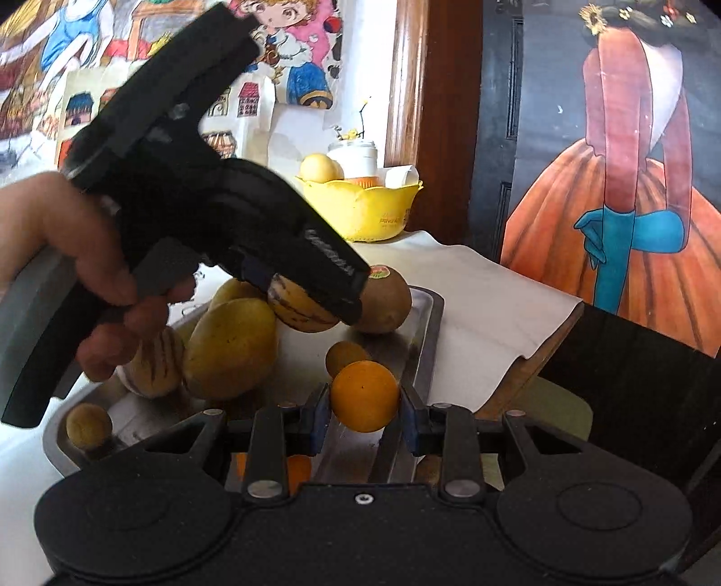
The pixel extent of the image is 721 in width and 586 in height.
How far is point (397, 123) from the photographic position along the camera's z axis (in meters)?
0.565

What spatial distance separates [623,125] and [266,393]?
76.3 cm

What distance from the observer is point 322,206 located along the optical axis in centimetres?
49.7

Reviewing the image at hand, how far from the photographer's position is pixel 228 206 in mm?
103

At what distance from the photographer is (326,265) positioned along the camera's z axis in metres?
0.139

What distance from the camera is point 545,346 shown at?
0.287 m

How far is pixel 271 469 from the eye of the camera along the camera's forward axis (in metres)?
0.062

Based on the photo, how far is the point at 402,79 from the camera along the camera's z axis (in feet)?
1.707

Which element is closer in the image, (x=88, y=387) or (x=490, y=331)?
(x=88, y=387)

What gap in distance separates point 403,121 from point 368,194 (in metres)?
0.220

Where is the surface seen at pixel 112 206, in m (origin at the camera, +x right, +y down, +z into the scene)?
(-0.089, -0.037, 0.090)

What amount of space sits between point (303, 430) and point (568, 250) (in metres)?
0.722

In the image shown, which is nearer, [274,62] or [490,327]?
[490,327]

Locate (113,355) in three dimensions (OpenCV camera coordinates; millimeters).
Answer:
(-95, 17, 101)

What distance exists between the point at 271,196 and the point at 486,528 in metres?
0.110

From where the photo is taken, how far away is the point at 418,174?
56.0cm

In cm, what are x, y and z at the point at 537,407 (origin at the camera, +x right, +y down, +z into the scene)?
(33.9, 18.9, 57.8)

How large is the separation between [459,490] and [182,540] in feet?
0.164

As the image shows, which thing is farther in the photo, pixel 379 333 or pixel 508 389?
pixel 379 333

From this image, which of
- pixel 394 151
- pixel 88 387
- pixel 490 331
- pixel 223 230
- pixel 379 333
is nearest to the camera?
pixel 223 230

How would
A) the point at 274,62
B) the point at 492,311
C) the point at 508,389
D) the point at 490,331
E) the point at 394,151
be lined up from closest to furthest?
the point at 508,389 < the point at 490,331 < the point at 492,311 < the point at 274,62 < the point at 394,151

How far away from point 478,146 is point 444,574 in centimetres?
81.6

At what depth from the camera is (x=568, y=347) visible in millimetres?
686
